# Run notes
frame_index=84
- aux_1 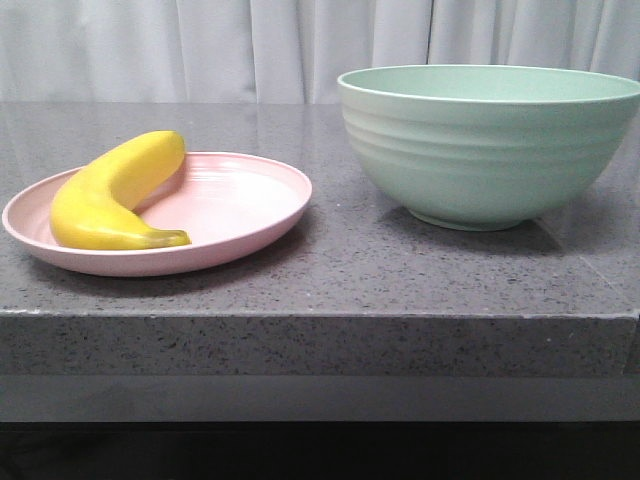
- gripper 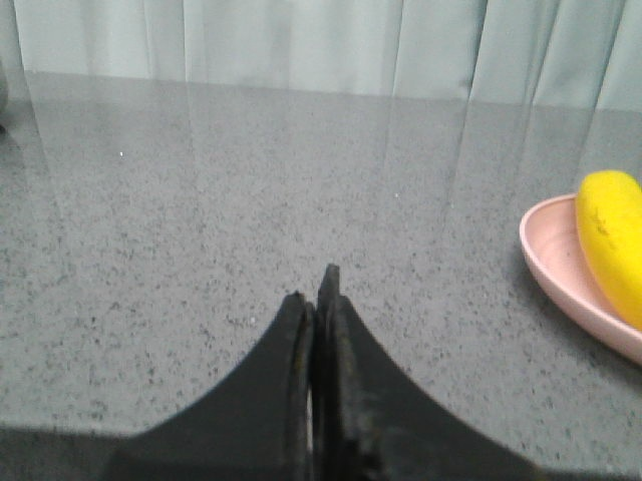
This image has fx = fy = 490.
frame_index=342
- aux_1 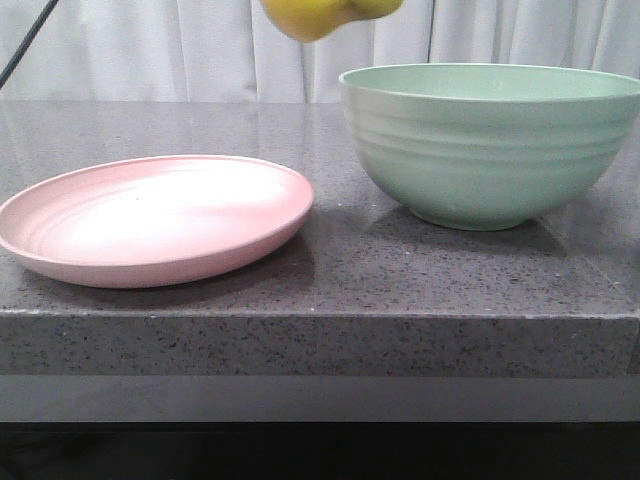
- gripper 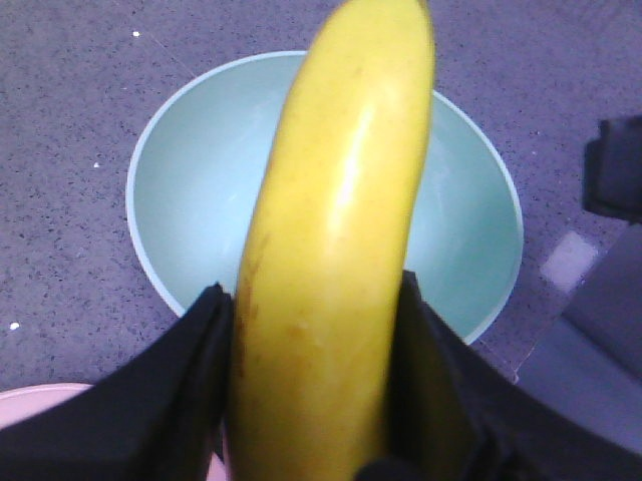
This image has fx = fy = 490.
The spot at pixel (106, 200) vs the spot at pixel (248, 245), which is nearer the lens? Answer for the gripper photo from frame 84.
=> the spot at pixel (248, 245)
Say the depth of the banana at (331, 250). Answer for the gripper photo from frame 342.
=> approximately 10 centimetres
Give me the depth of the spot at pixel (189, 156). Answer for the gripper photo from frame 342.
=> approximately 28 centimetres
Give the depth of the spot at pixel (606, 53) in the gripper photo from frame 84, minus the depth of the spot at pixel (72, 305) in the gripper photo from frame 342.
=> 44 centimetres
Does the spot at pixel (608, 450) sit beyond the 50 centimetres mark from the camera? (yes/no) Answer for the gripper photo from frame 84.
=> no
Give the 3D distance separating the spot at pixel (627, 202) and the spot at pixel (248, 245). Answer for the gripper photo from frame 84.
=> approximately 23 centimetres
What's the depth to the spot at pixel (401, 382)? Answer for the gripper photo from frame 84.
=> approximately 8 centimetres
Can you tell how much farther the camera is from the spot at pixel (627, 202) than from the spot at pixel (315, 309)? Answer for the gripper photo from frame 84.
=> approximately 16 centimetres
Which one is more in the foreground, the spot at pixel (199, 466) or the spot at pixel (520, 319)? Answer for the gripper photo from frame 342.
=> the spot at pixel (199, 466)
